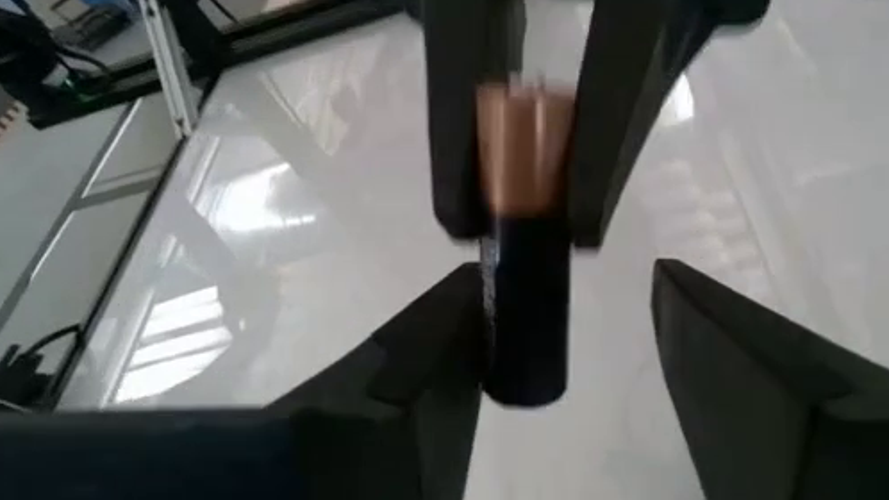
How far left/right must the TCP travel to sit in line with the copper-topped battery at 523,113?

0.9 centimeters to the left

